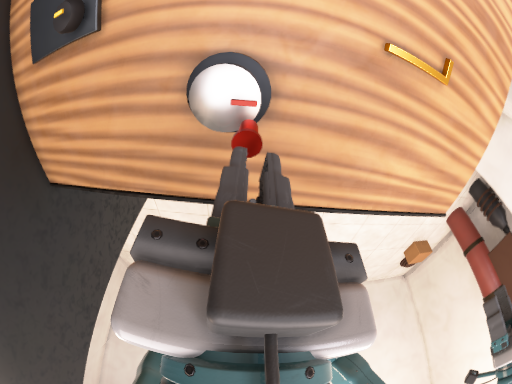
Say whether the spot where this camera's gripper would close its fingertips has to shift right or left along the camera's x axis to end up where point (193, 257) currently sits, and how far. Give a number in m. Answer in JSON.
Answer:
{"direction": "left", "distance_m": 0.019}

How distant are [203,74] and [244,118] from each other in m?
0.063

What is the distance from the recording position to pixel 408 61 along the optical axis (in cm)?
15.8

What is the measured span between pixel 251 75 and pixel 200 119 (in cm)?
7.2

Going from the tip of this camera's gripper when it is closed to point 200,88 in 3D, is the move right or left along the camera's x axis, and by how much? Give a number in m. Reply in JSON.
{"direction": "left", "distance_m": 0.053}

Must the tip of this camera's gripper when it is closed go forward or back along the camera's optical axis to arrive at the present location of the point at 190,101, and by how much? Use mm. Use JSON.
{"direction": "forward", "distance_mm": 26}

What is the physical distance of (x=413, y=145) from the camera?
25.0 centimetres

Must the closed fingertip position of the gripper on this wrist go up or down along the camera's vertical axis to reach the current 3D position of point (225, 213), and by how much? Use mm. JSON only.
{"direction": "down", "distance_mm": 28}

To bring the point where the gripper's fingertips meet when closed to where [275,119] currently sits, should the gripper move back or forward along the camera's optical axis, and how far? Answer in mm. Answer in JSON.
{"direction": "forward", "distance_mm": 85}

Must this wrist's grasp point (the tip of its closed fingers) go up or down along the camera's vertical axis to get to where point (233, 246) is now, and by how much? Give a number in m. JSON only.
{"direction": "down", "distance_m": 0.035}

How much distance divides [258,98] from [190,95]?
71 millimetres

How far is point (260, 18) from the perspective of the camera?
15.6 cm

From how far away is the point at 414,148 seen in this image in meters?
0.254

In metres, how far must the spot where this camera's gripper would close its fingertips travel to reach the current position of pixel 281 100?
0.118

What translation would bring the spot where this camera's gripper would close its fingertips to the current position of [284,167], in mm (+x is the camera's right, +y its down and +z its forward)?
(45, -15, 135)

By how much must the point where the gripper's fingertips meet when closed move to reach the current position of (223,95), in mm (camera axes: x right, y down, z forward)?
(-30, -73, 18)

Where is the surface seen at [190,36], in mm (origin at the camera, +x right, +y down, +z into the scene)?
(-76, -180, 168)

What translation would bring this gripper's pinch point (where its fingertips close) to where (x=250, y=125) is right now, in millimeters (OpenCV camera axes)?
(-3, -41, 23)

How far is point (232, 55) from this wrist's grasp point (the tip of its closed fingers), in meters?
0.126

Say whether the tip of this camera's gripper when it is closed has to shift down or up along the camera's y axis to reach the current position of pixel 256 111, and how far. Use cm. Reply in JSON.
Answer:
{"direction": "up", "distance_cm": 6.1}
